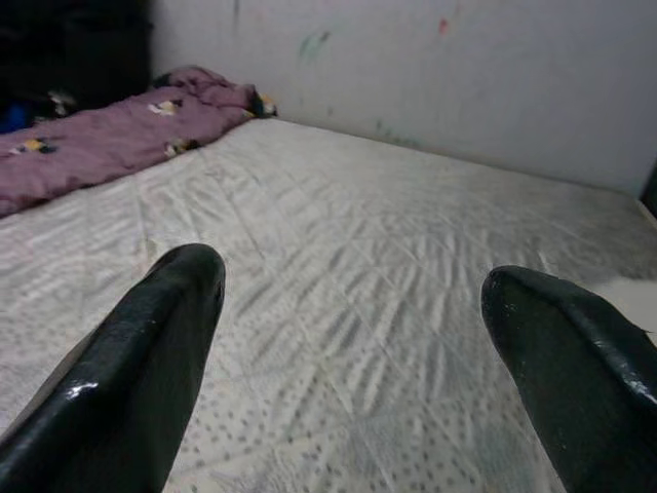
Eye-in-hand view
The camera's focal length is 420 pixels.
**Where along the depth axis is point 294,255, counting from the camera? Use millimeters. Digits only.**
754

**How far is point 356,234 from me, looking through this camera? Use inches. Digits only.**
33.4

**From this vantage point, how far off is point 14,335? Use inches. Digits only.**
20.6

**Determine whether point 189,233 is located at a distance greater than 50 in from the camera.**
Nope.

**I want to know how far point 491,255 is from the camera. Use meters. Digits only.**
0.840

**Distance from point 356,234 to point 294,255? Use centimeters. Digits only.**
15.7

